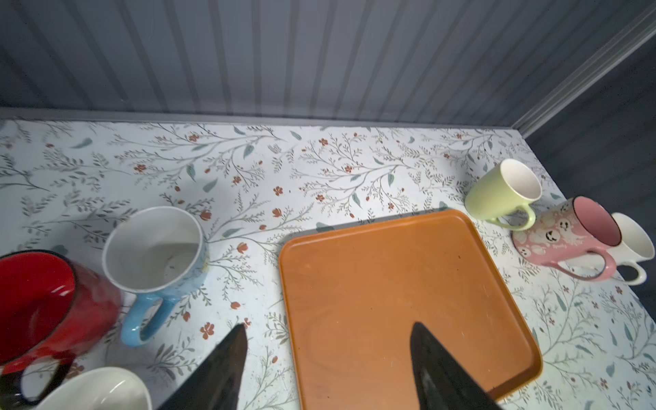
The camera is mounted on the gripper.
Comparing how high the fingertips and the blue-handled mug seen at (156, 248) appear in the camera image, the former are lower.
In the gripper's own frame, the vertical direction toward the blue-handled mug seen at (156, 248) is down.
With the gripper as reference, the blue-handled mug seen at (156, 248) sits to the left.
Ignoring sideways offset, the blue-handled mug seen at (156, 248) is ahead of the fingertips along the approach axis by 16.2 centimetres.
